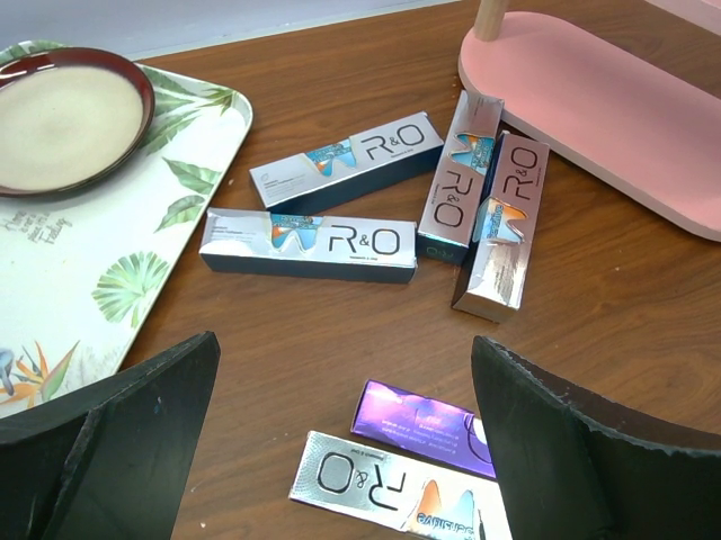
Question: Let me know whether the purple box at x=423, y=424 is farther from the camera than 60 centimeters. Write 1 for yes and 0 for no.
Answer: 0

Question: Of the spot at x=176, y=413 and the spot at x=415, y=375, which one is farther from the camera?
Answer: spot at x=415, y=375

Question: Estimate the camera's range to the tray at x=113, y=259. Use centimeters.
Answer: 40.0

